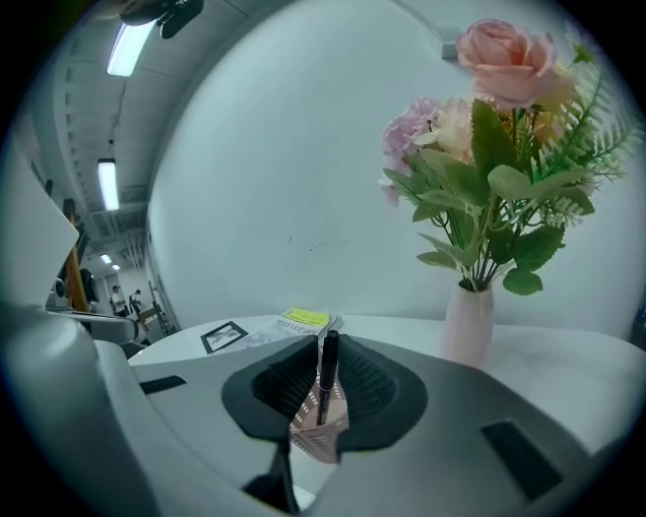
How far does the camera sit from the black marker? Roughly is fine.
Approximately 100mm
